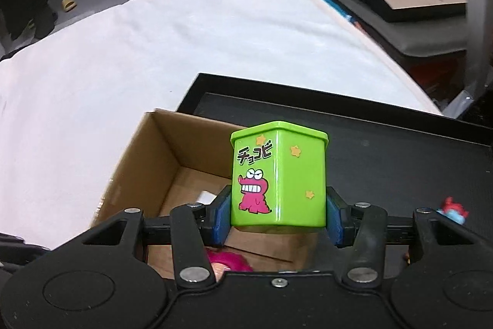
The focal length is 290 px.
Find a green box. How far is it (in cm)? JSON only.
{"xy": [279, 177], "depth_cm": 11.5}
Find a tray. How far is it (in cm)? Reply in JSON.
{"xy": [406, 139], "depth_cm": 32.7}
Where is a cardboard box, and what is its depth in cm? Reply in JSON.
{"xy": [137, 162], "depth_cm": 21.9}
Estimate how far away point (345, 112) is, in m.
0.341
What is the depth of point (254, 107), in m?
0.358
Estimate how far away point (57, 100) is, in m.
0.381
